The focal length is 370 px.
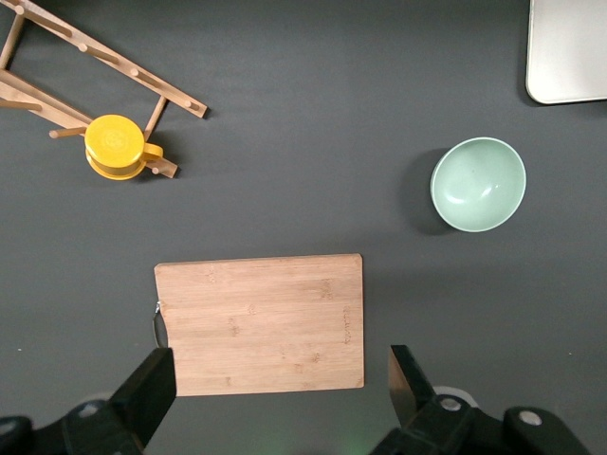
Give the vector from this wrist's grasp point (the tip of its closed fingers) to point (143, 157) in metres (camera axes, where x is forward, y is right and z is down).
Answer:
(0.322, -0.206, -0.160)

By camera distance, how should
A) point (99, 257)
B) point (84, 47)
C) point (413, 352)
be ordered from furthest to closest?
point (413, 352)
point (99, 257)
point (84, 47)

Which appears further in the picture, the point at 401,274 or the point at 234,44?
the point at 401,274

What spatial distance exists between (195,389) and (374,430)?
330mm

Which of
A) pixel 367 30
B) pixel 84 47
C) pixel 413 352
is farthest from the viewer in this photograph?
pixel 413 352

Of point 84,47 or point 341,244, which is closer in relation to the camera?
point 84,47

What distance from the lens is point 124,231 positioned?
0.583m

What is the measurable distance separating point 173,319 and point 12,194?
315mm

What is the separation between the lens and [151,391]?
0.128 metres

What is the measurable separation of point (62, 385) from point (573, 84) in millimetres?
963

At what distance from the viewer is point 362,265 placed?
0.598 m

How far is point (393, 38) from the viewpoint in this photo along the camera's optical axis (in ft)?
1.723

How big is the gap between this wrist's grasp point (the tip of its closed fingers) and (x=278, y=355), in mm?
480

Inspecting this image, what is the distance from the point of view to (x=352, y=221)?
0.583m

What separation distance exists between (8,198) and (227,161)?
350mm

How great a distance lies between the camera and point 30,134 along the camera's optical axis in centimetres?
54.9

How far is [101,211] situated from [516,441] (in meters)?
0.620

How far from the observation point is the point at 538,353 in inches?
24.99

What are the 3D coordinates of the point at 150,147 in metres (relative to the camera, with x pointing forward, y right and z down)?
(0.482, -0.205, -0.111)

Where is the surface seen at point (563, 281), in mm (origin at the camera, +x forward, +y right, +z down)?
(606, 429, 83)

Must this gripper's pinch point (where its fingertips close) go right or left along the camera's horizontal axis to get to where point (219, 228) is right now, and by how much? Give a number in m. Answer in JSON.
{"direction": "left", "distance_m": 0.127}

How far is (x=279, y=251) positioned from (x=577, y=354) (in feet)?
1.803

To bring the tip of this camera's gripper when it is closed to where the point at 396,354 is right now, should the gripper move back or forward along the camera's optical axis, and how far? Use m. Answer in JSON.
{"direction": "back", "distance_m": 0.024}

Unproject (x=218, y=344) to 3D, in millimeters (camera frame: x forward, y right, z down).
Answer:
(614, -147, 189)

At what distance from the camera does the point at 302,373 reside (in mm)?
627

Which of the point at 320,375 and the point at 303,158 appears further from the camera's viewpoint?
the point at 320,375

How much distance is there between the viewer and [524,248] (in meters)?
0.594
